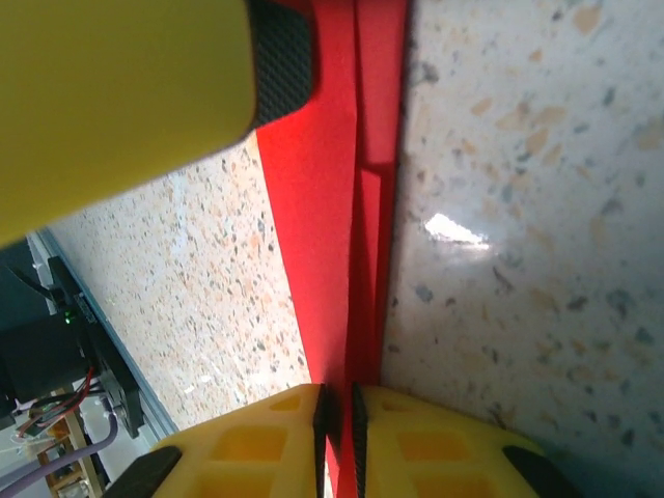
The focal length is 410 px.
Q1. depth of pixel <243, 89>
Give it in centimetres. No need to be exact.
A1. That's 4 cm.

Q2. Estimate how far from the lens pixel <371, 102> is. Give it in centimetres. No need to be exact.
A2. Looks like 7 cm.

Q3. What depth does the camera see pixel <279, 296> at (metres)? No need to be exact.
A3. That's 0.11 m.

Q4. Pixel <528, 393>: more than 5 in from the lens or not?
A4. No

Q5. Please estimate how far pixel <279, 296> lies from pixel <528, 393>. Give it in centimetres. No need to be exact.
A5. My estimate is 7 cm.

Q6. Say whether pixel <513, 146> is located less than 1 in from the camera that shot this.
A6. No

